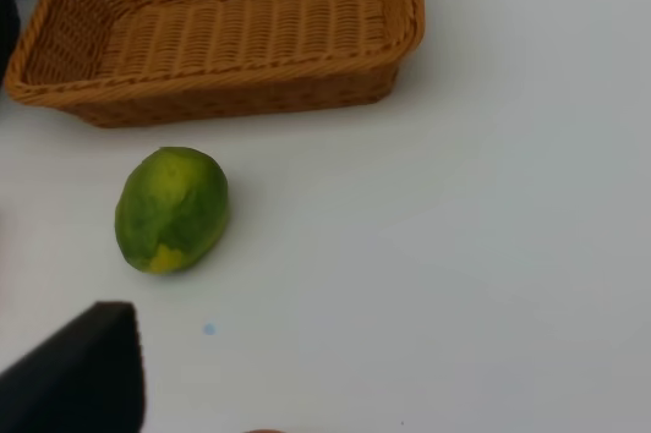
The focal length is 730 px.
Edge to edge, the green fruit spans 65 millimeters.
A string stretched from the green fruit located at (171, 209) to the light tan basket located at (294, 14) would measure 244 millimeters.
